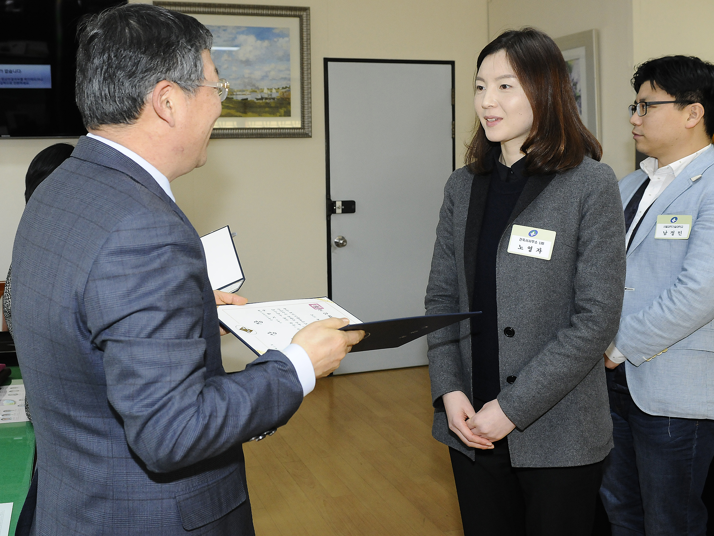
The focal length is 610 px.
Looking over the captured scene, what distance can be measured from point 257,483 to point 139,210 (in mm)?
2509

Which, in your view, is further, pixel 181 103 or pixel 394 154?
pixel 394 154

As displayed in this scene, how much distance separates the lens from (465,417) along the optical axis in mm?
1477

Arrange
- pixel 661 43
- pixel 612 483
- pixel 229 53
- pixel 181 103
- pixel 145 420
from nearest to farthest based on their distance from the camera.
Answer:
pixel 145 420 → pixel 181 103 → pixel 612 483 → pixel 661 43 → pixel 229 53

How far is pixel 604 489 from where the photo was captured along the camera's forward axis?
2072 mm

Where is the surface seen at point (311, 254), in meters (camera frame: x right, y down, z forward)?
(-0.36, -0.11, 4.82)

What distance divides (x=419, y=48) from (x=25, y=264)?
4427mm

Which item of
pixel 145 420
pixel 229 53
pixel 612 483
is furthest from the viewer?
pixel 229 53

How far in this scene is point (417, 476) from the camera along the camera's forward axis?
3.11 metres

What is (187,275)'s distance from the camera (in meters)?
0.85

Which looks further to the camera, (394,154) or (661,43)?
(394,154)

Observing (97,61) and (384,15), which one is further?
(384,15)

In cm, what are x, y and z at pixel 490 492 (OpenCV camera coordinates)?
(33, 55, 150)

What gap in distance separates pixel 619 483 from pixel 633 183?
103cm

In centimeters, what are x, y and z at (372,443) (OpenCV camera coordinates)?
(9, 101, 355)

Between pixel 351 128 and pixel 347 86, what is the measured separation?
1.05ft

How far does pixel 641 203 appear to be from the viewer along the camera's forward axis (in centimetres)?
207

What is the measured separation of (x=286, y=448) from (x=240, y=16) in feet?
10.0

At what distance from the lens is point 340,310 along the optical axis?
4.25 feet

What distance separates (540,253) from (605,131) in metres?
2.85

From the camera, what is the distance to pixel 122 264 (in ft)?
2.67

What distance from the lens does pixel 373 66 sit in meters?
4.77

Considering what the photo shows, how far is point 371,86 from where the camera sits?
478cm
